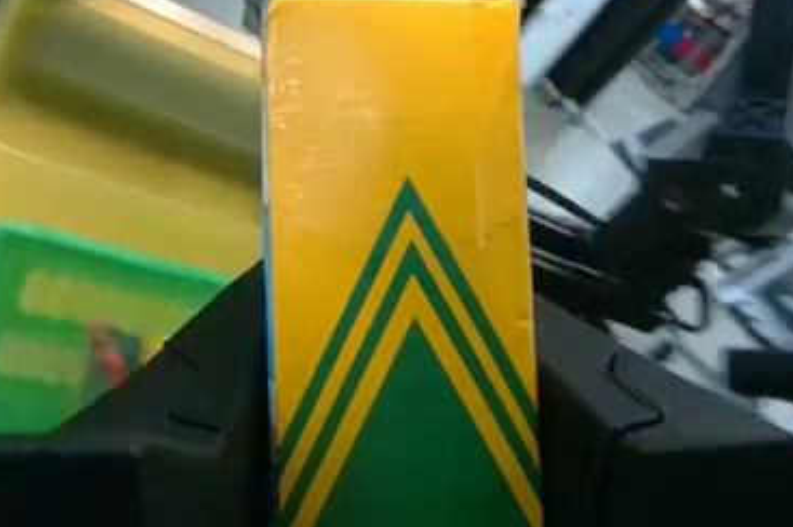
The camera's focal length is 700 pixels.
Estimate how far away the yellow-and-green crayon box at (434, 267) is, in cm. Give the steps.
True size ≈ 2.6 cm
Endpoints: (266, 273), (530, 264)
Size in pixels = √((530 − 266)² + (273 − 264)²) = 264 px
Distance from the camera = focal length × true size / size in pixels = 700 × 2.6 / 264 = 6.9 cm
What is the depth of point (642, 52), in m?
3.74
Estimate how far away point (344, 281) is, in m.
0.07
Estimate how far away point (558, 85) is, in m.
3.87
